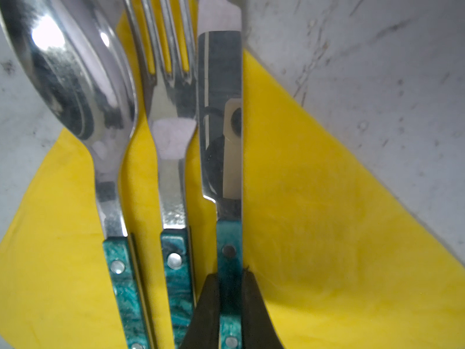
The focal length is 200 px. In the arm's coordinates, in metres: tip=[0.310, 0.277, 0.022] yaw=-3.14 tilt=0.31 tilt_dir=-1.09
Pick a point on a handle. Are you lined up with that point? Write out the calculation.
Handle: at (117, 246)
Where the gripper would land: (226, 282)
Error right in the picture ≈ -0.047 m
Error up in the picture ≈ 0.019 m
Picture right, in the arm's axes = (cos(yaw), sin(yaw)) = (cos(-3.14), sin(-3.14)) = (-1.000, -0.002)
Picture up, in the arm's axes = (-sin(yaw), cos(yaw)) = (0.002, -1.000)
Move = error right × picture right + error up × picture up = -0.047 × (-1.000, -0.002) + 0.019 × (0.002, -1.000) = (0.047, -0.019) m
Target = tip + move = (0.310, 0.277) + (0.047, -0.019) = (0.357, 0.258) m
Length of the move = √(0.047² + (-0.019)²) = 0.051 m
Lined up (within 0.02 m)? 0.051 ≥ 0.02, so no
